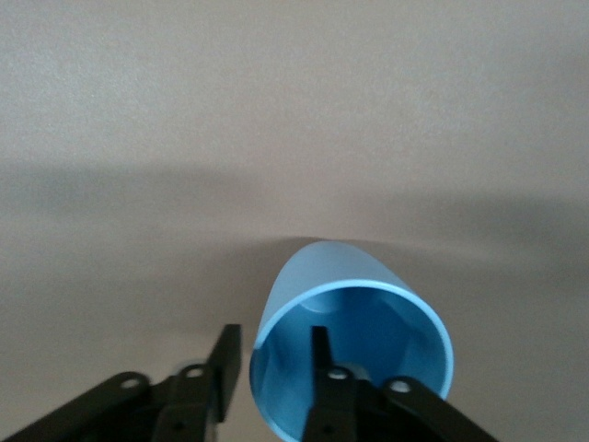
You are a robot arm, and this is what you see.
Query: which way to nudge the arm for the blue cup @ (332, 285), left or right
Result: right
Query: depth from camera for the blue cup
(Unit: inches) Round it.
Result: 5
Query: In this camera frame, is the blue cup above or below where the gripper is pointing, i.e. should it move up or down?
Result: up
